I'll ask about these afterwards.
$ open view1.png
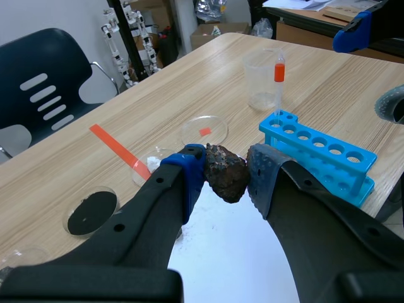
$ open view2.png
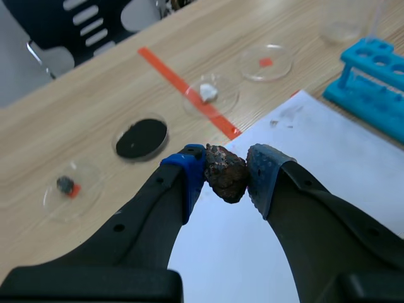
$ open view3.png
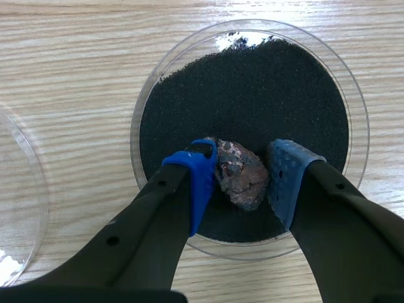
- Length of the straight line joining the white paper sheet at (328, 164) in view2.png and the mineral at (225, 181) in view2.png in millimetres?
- 220 mm
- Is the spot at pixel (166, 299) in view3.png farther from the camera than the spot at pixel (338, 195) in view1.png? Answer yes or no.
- No
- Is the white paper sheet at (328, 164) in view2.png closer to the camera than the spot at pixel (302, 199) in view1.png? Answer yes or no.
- No
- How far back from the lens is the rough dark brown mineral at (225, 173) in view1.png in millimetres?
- 140 mm
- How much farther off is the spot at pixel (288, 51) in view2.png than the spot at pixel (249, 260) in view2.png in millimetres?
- 170 mm
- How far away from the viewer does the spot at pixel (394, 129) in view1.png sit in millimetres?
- 408 mm
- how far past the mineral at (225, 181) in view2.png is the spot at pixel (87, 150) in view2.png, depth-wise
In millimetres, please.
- 261 mm
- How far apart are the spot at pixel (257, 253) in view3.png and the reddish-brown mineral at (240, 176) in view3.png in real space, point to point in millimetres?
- 36 mm
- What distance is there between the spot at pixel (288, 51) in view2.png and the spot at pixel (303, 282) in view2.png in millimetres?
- 421 mm
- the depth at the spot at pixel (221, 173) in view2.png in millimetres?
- 134 mm
